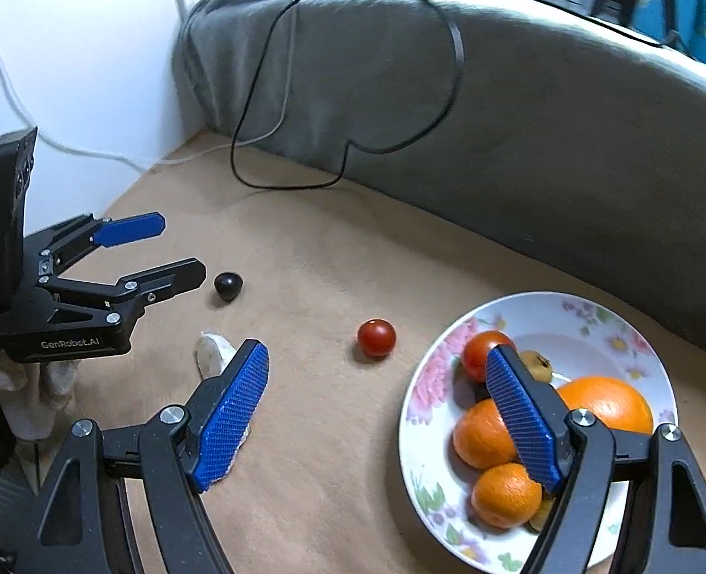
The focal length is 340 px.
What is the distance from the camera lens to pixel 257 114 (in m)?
0.359

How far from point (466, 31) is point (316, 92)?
0.161 m

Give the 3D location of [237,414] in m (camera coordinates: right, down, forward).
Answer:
(-0.033, 0.036, 0.088)

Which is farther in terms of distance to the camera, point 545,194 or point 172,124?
point 172,124

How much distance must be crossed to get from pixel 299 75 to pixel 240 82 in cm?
10.4

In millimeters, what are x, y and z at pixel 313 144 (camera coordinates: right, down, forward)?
(-43, -149, 336)

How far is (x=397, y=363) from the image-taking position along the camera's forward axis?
8.67 inches

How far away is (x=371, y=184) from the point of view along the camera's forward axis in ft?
1.059

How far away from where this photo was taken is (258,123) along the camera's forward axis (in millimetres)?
369

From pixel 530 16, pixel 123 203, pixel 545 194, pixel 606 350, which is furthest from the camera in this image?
pixel 123 203

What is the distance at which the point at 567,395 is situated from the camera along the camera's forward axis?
0.137 m

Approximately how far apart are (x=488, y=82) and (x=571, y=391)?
187 millimetres

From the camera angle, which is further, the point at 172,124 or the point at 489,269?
the point at 172,124

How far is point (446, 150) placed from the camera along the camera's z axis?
23.7 cm

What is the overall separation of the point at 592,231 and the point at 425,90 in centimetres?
15.8

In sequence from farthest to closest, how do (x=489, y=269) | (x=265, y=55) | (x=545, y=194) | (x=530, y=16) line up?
(x=265, y=55) → (x=489, y=269) → (x=545, y=194) → (x=530, y=16)

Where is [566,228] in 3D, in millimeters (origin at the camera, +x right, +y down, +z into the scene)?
(156, -40, 212)

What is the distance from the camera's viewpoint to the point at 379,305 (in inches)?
9.75

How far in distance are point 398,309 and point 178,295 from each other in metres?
0.190

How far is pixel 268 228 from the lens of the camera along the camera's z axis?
31.0 cm

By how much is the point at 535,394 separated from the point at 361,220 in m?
0.243

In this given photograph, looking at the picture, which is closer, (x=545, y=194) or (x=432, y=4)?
(x=432, y=4)

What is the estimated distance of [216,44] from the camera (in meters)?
0.296
